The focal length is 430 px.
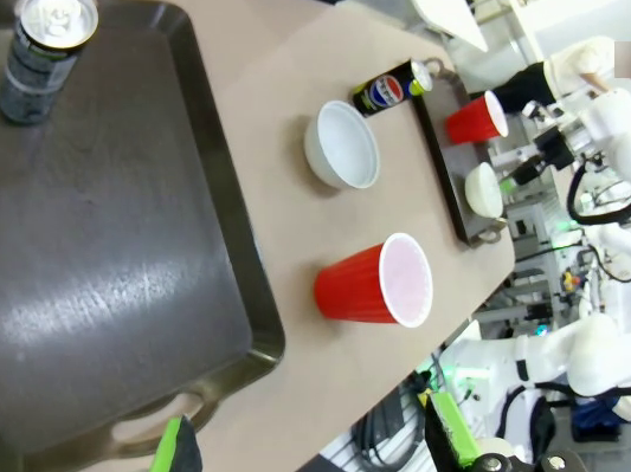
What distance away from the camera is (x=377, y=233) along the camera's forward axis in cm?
64.4

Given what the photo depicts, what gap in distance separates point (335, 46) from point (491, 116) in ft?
1.194

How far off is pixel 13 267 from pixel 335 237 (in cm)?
39.6

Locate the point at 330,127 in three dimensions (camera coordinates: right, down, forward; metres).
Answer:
(0.022, -0.144, 0.557)

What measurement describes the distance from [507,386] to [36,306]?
101.2 centimetres

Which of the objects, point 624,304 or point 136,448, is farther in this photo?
point 624,304

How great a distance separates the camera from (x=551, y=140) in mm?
740

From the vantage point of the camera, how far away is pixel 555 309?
2.364m

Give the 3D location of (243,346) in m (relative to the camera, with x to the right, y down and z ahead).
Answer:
(-0.071, 0.109, 0.412)

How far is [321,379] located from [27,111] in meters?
0.422

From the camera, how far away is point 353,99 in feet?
2.112

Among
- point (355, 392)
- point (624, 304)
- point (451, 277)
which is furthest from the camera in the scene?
point (624, 304)

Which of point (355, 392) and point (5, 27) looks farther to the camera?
point (355, 392)

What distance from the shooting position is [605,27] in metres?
2.276

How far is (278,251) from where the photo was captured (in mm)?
492

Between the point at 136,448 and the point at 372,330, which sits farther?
the point at 372,330

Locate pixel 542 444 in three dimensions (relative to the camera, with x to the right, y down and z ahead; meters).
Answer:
(1.435, 1.262, 2.187)

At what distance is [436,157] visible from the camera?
82.3 cm

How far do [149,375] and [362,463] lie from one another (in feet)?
1.967

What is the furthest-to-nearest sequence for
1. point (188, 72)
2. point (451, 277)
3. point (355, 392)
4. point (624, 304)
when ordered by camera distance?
point (624, 304)
point (451, 277)
point (355, 392)
point (188, 72)

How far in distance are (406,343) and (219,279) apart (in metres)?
0.362

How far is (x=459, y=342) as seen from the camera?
1034 mm

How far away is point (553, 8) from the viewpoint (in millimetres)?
2461
